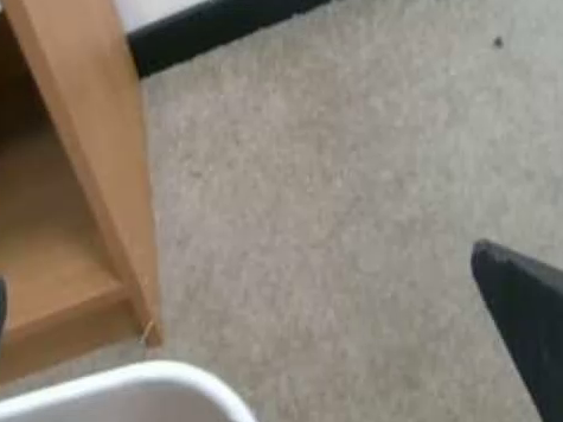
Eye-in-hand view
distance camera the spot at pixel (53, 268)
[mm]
519
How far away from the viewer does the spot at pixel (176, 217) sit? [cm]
61.5
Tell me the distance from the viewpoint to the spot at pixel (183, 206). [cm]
62.2
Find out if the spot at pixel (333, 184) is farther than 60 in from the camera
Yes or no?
No
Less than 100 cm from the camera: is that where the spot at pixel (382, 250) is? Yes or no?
Yes
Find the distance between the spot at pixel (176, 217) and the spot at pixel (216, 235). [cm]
5.2
